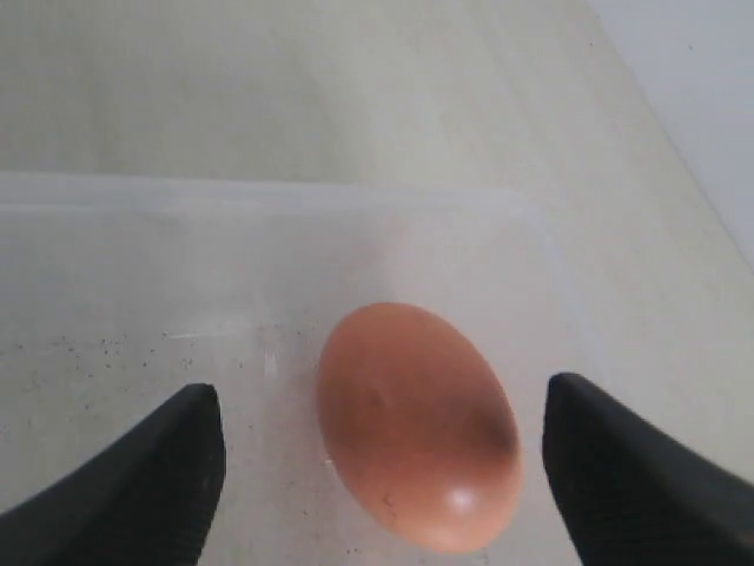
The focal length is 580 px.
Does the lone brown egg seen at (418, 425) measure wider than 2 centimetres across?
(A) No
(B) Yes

(B)

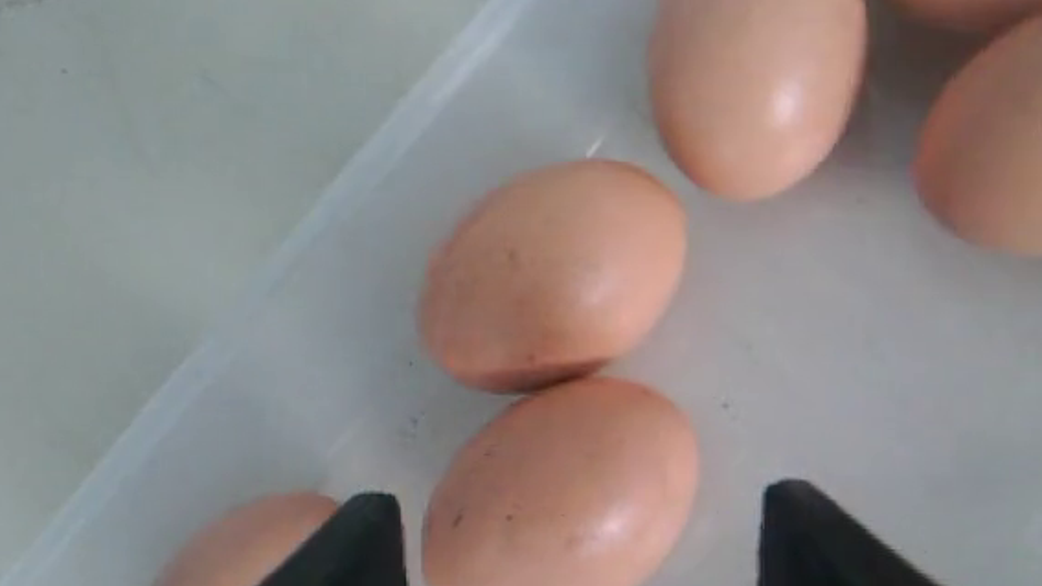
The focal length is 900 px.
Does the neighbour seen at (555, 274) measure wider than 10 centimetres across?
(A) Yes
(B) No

(B)

